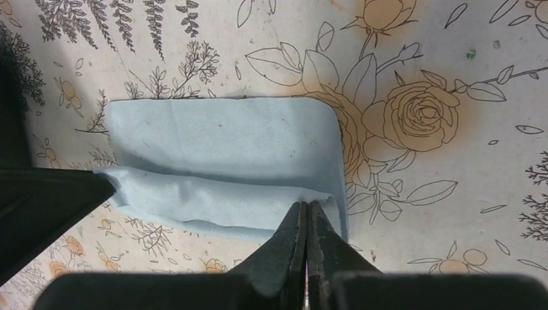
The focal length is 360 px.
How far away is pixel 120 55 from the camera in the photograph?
0.186 m

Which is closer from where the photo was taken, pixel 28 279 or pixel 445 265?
pixel 445 265

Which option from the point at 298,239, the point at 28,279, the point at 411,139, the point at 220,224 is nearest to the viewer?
the point at 298,239

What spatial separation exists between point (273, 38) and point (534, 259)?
12.9 cm

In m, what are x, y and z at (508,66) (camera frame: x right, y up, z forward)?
(0.073, 0.027, 0.106)

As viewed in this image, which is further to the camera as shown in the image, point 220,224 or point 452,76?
point 220,224

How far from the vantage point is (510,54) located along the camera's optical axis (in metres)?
0.105

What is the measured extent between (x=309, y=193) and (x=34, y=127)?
197 millimetres

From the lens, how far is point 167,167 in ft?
0.658

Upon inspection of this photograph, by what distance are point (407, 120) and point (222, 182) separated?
95mm

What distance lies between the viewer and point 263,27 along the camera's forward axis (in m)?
0.143

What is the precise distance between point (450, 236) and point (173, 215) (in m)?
0.141

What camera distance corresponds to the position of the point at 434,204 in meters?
0.135

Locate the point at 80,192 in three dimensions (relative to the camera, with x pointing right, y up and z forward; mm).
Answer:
(-98, -19, 194)

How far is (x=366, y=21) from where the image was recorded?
123 mm

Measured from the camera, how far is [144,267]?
25.8 cm

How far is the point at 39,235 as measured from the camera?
0.181 meters

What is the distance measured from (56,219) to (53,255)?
0.539 feet

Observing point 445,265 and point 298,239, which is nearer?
point 298,239

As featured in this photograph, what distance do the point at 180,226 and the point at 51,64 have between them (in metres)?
0.115

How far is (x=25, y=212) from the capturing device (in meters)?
0.178

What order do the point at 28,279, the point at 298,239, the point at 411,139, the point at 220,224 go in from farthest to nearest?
the point at 28,279 → the point at 220,224 → the point at 411,139 → the point at 298,239

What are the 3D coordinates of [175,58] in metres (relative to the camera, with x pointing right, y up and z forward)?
(-0.044, 0.043, 0.170)
